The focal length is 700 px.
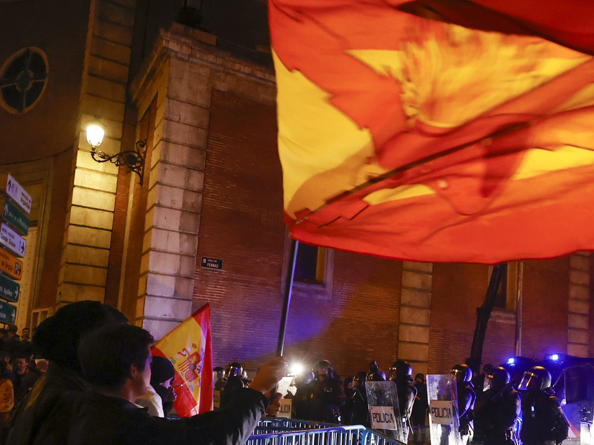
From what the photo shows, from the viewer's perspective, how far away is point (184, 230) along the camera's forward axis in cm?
1729

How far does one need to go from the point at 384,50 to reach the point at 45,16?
22.5 m

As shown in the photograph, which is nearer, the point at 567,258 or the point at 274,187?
the point at 274,187

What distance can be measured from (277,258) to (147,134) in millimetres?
4705

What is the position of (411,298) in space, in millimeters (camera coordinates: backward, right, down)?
(-19691, 3302, 2171)

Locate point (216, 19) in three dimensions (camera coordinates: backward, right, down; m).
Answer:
(-23.20, -2.17, -6.02)

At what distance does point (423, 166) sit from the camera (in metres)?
3.97

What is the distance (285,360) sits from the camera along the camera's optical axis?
343cm

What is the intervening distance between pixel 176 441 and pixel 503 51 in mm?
2317

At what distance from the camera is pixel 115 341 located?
2925 millimetres

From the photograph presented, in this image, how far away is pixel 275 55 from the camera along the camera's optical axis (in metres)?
3.95

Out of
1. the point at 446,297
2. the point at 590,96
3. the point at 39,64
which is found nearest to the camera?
the point at 590,96

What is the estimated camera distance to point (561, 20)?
3.16m

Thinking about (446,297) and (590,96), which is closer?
(590,96)

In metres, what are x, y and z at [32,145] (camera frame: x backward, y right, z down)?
(-23.21, -7.46, -2.07)

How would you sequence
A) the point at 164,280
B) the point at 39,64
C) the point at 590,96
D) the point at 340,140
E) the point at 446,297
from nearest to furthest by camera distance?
the point at 590,96 < the point at 340,140 < the point at 164,280 < the point at 446,297 < the point at 39,64

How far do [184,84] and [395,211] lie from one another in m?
14.2

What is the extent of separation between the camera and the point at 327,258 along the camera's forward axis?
1894 centimetres

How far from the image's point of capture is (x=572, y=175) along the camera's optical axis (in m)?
3.73

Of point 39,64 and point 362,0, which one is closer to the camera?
point 362,0

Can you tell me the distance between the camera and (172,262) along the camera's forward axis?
17001 millimetres

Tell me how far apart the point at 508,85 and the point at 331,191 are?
1.37 meters

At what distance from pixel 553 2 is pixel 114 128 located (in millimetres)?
19476
